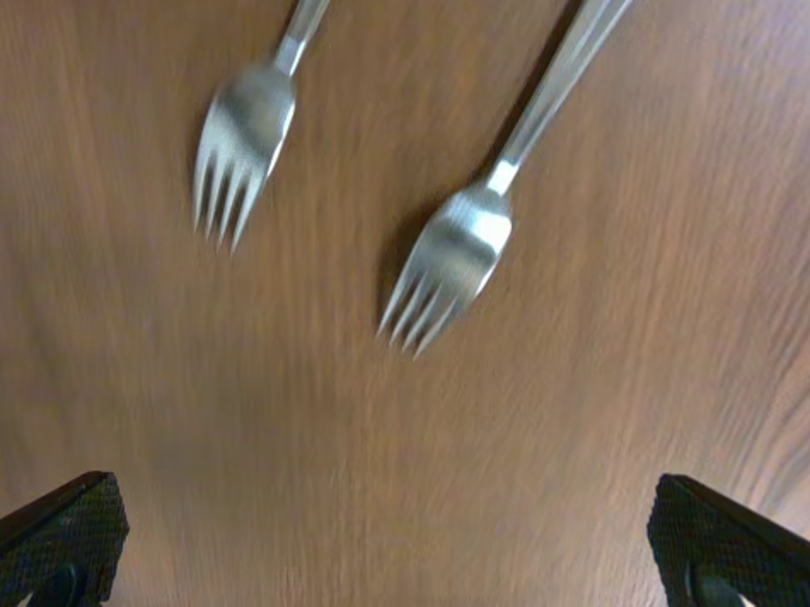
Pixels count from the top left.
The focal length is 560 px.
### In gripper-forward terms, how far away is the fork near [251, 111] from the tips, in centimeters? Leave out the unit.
11.8

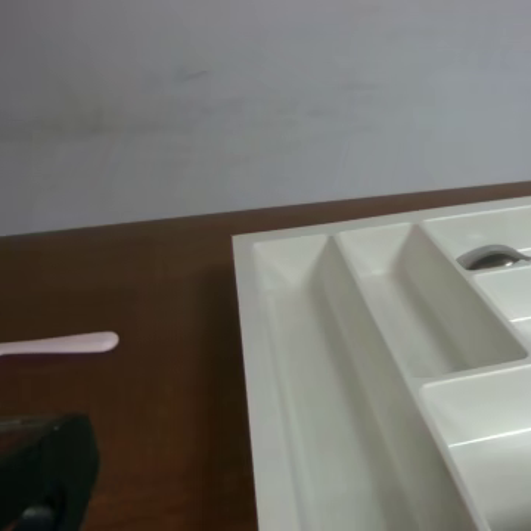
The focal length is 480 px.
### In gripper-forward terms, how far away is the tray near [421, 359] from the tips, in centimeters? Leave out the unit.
22.3

